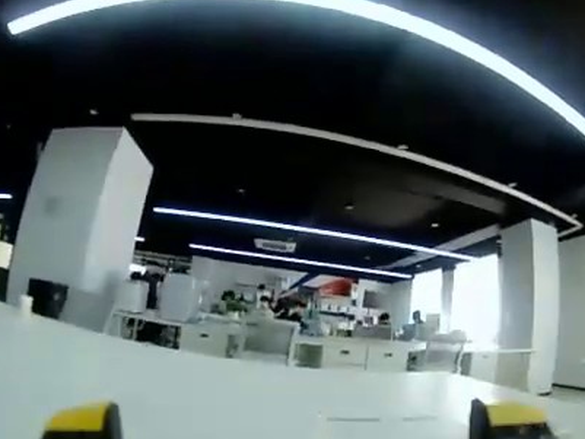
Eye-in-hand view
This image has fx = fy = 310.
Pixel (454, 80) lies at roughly 2.13m from the camera.
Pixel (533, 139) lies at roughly 2.40m from the camera.
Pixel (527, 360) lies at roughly 2.81m from the camera.
